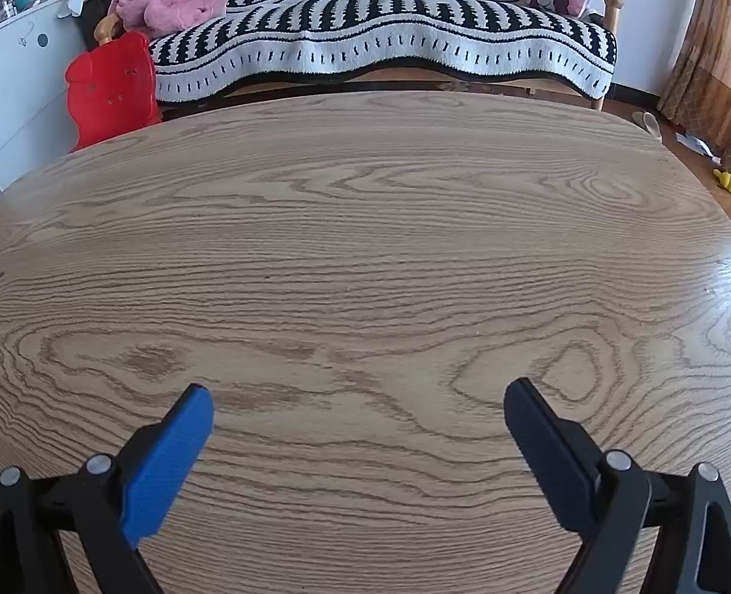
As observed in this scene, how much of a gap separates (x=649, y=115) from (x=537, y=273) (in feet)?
6.159

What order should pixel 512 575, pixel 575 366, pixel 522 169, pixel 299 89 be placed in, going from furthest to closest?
1. pixel 299 89
2. pixel 522 169
3. pixel 575 366
4. pixel 512 575

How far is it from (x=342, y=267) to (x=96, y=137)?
3.594ft

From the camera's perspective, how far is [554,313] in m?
0.213

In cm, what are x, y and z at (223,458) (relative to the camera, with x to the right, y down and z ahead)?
(-7.5, 8.7, 17.2)

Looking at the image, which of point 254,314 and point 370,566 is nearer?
point 370,566

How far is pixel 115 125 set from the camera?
32.48 inches

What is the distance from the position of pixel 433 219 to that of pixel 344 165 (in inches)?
4.19

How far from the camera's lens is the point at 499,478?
15.9 cm

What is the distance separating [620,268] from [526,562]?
0.709 feet

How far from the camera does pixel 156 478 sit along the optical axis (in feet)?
0.229

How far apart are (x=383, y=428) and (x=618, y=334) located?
0.165m

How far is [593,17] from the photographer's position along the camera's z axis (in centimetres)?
71.9

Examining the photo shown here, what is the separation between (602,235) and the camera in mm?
253

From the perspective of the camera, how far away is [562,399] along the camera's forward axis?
180 mm

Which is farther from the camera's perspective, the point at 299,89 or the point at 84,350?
the point at 299,89

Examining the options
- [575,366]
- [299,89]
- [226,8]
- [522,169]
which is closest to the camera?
[575,366]

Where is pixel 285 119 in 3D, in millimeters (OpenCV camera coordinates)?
(-94, -209, 389)

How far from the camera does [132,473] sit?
63mm

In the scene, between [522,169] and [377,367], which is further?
[522,169]

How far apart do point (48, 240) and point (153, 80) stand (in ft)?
2.546

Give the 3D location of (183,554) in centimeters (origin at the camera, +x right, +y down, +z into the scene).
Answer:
(-9.4, 13.6, 13.8)

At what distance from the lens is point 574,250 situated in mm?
244
